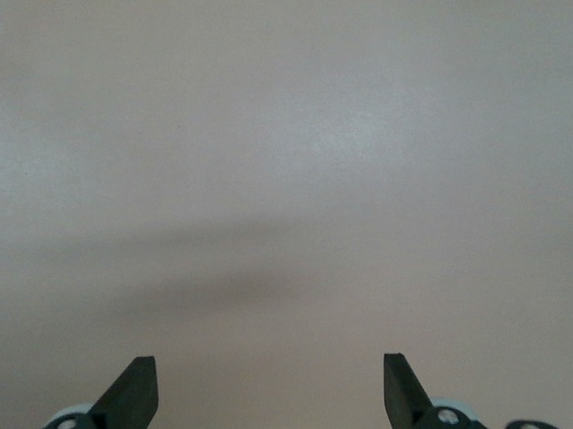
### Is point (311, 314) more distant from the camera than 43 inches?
no

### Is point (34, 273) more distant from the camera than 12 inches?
yes

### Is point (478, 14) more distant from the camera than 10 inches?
yes

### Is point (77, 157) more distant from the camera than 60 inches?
no

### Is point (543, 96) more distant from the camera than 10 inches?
yes

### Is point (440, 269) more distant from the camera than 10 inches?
yes

